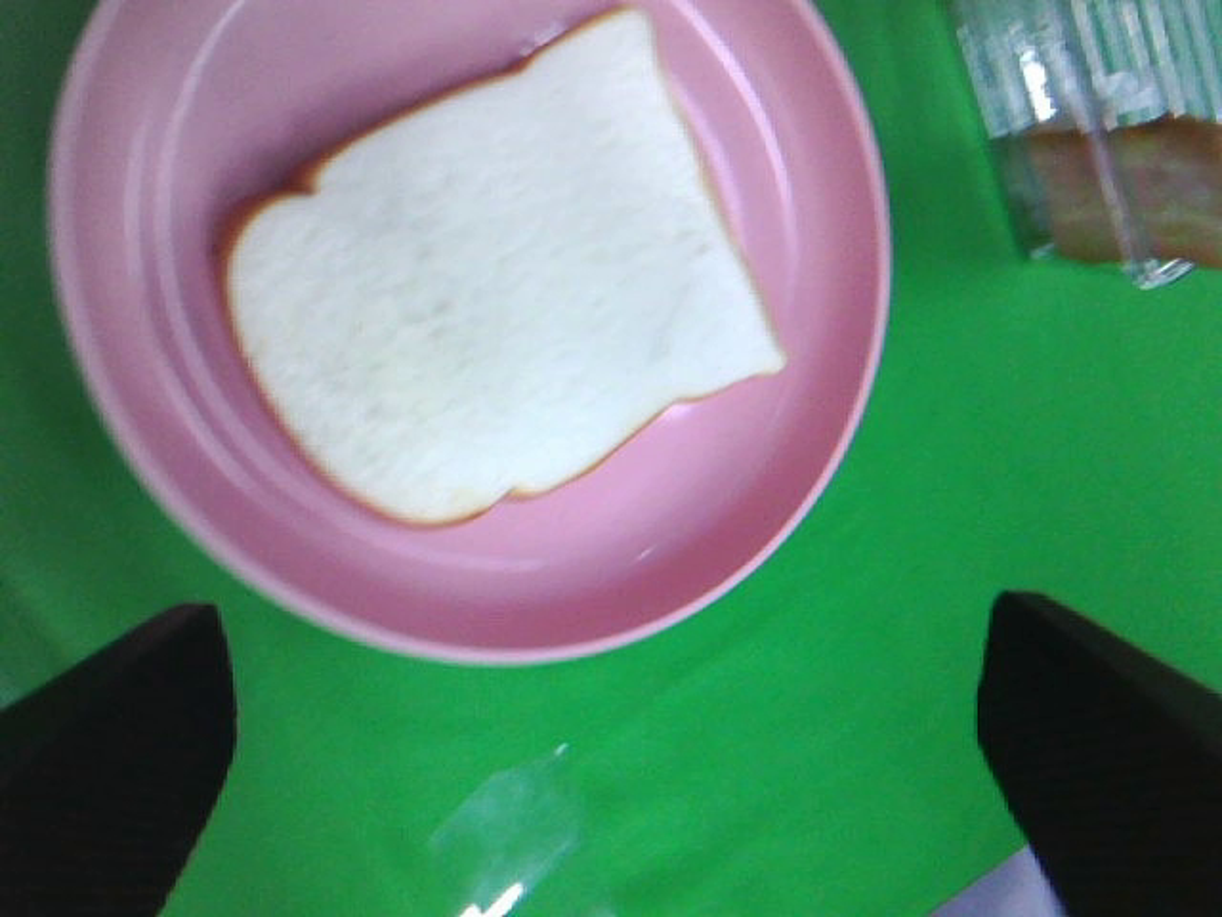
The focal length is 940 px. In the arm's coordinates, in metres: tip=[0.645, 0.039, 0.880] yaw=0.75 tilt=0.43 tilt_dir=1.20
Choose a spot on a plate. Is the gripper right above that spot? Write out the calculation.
Plate: pixel (193, 104)
Going straight down, the gripper lands at: (410, 460)
Gap right in the picture ≈ -0.043 m
Gap up in the picture ≈ 0.082 m
Picture right, in the arm's axes = (cos(yaw), sin(yaw)) = (cos(0.75), sin(0.75)) = (0.732, 0.682)
Picture up, in the arm's axes = (-sin(yaw), cos(yaw)) = (-0.682, 0.732)
Move = gap right · picture right + gap up · picture up = -0.043 · (0.732, 0.682) + 0.082 · (-0.682, 0.732) = (-0.087, 0.031) m
New position = tip + move = (0.645, 0.039) + (-0.087, 0.031) = (0.558, 0.070) m
Distance to move = √((-0.087)² + 0.031²) = 0.092 m
Lined up (within 0.02 m)? 0.092 ≥ 0.02, so no
